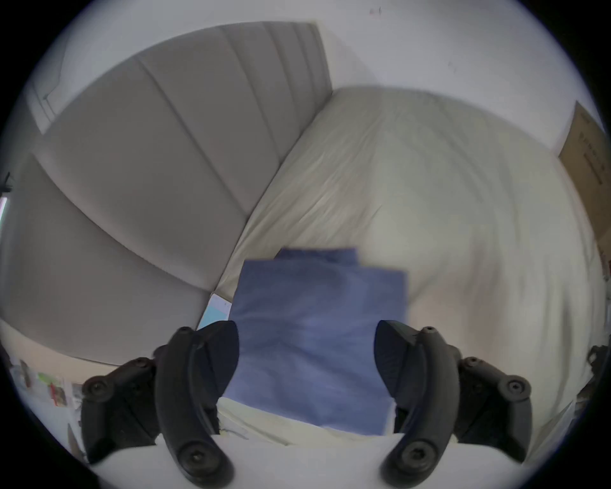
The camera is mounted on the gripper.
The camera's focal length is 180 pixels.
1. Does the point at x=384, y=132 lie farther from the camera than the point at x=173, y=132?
yes
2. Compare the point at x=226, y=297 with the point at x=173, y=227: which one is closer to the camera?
the point at x=173, y=227
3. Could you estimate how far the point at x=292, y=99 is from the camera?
35.4 centimeters
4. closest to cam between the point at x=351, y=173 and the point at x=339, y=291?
the point at x=339, y=291
